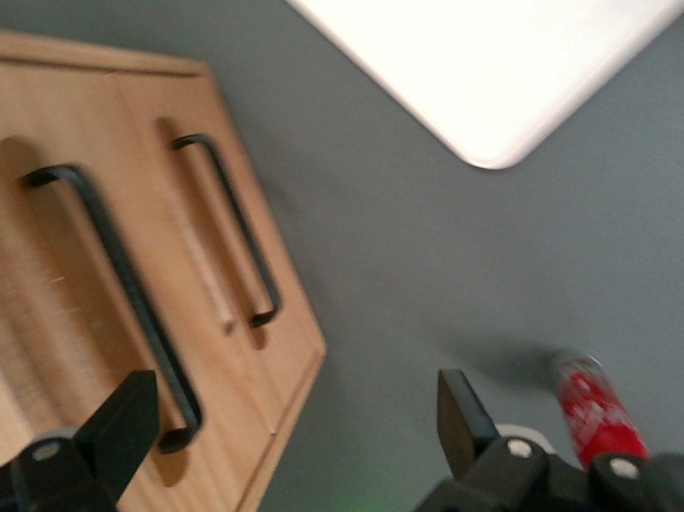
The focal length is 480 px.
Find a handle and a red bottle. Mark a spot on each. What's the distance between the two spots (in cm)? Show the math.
Handle: at (177, 438), depth ≈ 26.5 cm
Red bottle: at (603, 428), depth ≈ 38.5 cm
Gap across the image ≈ 31.5 cm
Depth gap = 38.5 - 26.5 = 12.0 cm
Total distance = √(gap across the image² + depth gap²) = √(31.5² + 12.0²) = 33.7 cm
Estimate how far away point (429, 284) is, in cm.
50.5
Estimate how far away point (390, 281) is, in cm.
51.4
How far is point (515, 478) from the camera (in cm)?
8.6
